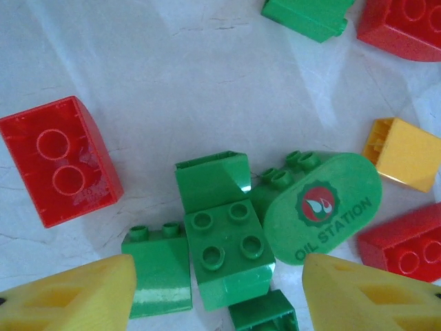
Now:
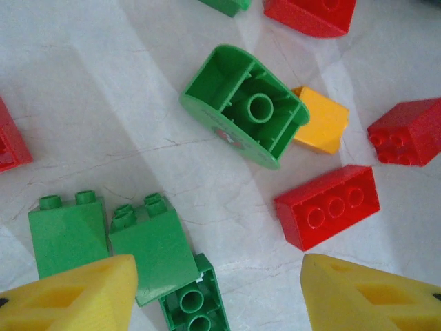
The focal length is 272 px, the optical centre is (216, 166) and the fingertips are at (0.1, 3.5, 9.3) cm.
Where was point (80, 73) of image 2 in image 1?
[168, 106]
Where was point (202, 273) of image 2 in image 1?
[282, 314]
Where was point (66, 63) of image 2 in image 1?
[156, 97]
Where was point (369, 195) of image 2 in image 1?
out of view
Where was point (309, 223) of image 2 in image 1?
[401, 268]
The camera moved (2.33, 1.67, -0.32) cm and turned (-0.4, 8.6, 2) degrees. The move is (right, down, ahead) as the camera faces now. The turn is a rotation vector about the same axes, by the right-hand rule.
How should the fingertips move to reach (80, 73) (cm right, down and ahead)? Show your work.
Match in image 1: (168, 106)
Lens distortion: small
With the camera's turn undone = (168, 106) rotated by (0.4, -8.6, -2) degrees = (122, 104)
Disparity in x = 122 - 80 = 42 px
Pixels from centre = 122 - 216 = -94 px
Depth = (focal length * move right - pixels from centre * move ahead) / disparity = (272 * 2.33 - (-94) * (-0.32)) / 42 = (633.76 - 30.08) / 42 = 603.68 / 42 = 14.4 cm
Right of the camera = (x - centre x) * depth / focal length = (80 - 216) * 14.4 / 272 = -7.2 cm
Down from the camera = (y - centre y) * depth / focal length = (73 - 166) * 14.4 / 272 = -4.9 cm
Offset = (right, down, depth) - fingertips = (-7.2, -4.9, 14.4) - (0.1, 3.5, 9.3) = (-7.3, -8.4, 5.1) cm
Between the fingers? no
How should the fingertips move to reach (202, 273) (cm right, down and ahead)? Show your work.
Match in image 1: (282, 314)
Lens distortion: small
With the camera's turn undone = (282, 314) rotated by (0.4, -8.6, -2) degrees = (245, 306)
Disparity in x = 245 - 202 = 43 px
Pixels from centre = 245 - 216 = 29 px
Depth = (focal length * move right - pixels from centre * move ahead) / disparity = (272 * 2.33 - 29 * (-0.32)) / 43 = (633.76 - (-9.28)) / 43 = 643.04 / 43 = 15.0 cm
Right of the camera = (x - centre x) * depth / focal length = (202 - 216) * 15.0 / 272 = -0.8 cm
Down from the camera = (y - centre y) * depth / focal length = (273 - 166) * 15.0 / 272 = 5.9 cm
Offset = (right, down, depth) - fingertips = (-0.8, 5.9, 15.0) - (0.1, 3.5, 9.3) = (-0.9, 2.4, 5.7) cm
Between the fingers? no
